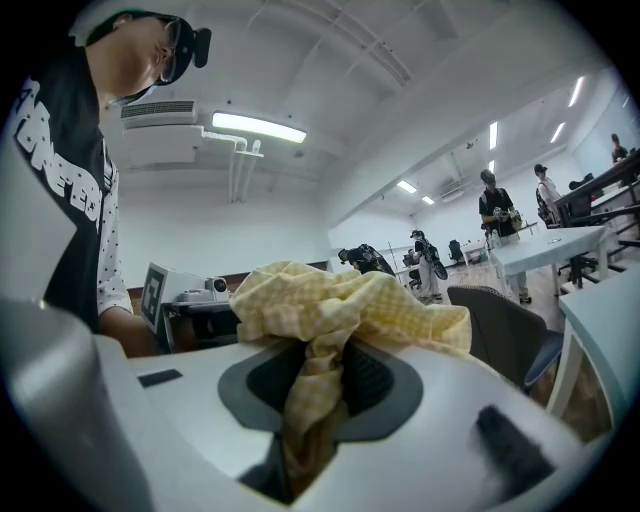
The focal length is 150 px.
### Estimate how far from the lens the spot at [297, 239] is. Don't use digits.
three hundred twenty centimetres

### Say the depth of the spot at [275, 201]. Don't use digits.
three hundred twelve centimetres

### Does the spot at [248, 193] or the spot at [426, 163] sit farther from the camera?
the spot at [248, 193]

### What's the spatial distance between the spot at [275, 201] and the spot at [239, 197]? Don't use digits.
seventy-eight centimetres

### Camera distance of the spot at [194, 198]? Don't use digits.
two hundred twenty-four centimetres

